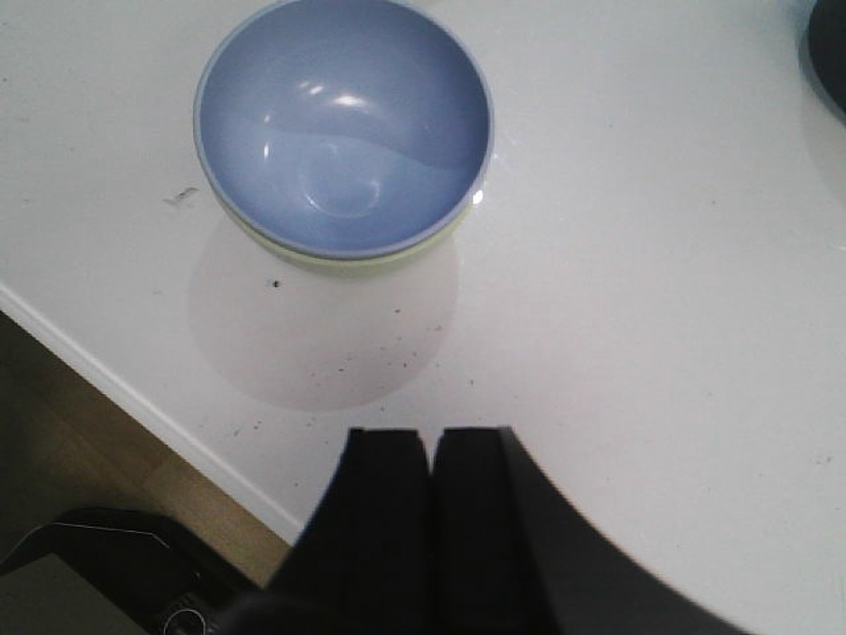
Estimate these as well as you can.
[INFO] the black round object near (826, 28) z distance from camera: 40.8 cm.
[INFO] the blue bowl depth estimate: 35.2 cm.
